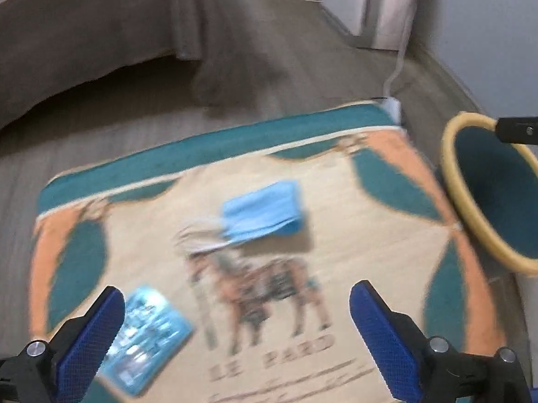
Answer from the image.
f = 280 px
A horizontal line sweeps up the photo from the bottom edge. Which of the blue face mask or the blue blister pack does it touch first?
The blue blister pack
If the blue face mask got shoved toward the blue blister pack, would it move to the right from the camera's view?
No
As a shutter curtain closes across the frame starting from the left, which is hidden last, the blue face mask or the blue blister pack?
The blue face mask
